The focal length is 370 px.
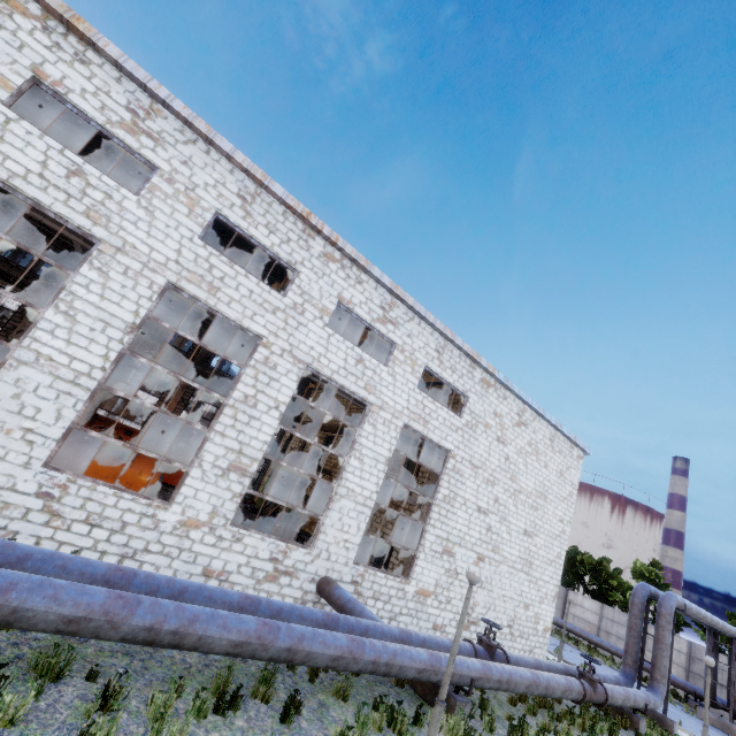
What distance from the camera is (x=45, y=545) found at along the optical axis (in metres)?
8.01

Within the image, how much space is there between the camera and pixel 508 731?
8680 mm

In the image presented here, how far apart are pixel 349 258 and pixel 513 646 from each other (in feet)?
60.6

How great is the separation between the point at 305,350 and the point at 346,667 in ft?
26.5

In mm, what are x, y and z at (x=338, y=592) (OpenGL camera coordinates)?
(-855, -6553, -10727)

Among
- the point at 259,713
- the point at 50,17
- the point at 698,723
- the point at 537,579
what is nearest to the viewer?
the point at 259,713

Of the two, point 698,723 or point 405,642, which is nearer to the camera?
point 405,642

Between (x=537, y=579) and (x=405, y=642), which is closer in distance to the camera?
(x=405, y=642)

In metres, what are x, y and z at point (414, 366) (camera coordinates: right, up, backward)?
(1.83, 0.07, -14.43)

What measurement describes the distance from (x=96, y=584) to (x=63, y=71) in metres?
11.2

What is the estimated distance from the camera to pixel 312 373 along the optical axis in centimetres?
1216

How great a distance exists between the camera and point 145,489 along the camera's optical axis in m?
11.5

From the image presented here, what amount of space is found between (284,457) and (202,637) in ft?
78.5

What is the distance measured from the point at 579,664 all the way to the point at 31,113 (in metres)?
37.9

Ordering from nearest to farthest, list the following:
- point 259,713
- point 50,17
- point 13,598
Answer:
1. point 13,598
2. point 259,713
3. point 50,17

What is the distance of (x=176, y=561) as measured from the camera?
9.39 meters

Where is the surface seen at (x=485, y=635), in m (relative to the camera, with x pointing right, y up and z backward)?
(3.70, -8.38, -11.54)

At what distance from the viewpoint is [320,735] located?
627cm

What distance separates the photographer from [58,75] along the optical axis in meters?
8.66

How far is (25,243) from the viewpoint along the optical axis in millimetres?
21938

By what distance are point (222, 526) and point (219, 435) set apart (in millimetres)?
2473

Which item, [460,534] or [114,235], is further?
[460,534]

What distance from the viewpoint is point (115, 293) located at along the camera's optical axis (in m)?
9.02
